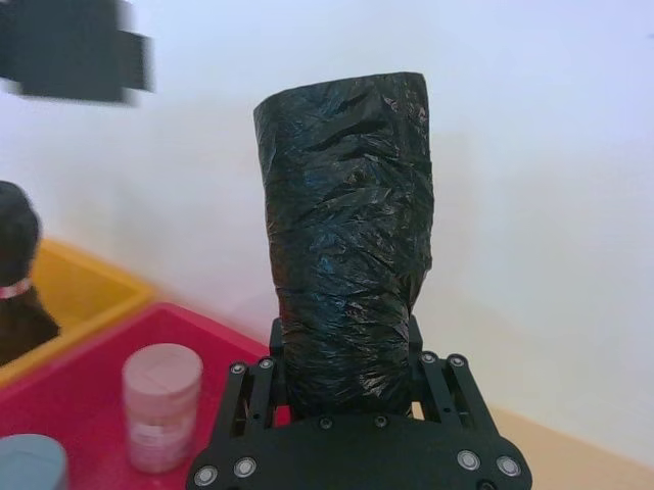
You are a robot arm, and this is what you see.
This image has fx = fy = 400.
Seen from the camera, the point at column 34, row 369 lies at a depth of 10 inches.
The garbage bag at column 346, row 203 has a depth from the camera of 4 inches.
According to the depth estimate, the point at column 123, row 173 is 14 inches from the camera.
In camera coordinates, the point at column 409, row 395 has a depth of 6 inches.
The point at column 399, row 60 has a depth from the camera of 10 inches.
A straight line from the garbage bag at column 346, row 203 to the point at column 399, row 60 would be 7 inches long.
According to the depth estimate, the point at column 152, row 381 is 10 inches from the camera.
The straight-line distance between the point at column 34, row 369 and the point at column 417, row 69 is 12 inches.
